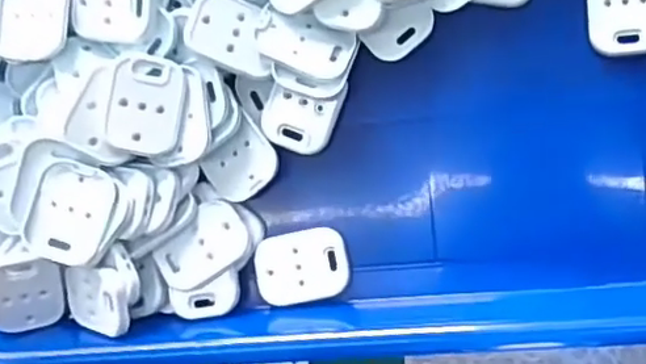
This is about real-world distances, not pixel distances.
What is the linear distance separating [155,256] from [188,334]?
3.7cm

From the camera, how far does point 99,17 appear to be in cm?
31.5

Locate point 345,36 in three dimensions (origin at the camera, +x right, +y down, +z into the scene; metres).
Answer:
(0.010, -0.060, 0.309)

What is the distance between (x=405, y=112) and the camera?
12.29 inches

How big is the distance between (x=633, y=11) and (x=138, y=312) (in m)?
0.238

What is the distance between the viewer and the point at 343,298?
0.324 metres

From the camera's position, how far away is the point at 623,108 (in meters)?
0.299

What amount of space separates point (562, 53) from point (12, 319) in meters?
0.258

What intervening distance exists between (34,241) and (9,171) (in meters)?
0.030

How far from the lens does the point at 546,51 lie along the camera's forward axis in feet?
0.988

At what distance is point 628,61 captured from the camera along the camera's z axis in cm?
29.3

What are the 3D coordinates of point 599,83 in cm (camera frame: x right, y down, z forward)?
(11.5, -4.1, 30.0)

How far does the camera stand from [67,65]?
315mm

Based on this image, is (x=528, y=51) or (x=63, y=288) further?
(x=63, y=288)

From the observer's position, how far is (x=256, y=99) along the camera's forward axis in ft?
1.058

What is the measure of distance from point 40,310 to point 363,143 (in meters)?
0.158

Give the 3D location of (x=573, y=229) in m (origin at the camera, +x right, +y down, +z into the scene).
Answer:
(0.109, 0.021, 0.315)

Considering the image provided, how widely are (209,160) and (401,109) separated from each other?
8.4 centimetres

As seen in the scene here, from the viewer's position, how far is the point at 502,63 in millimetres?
306
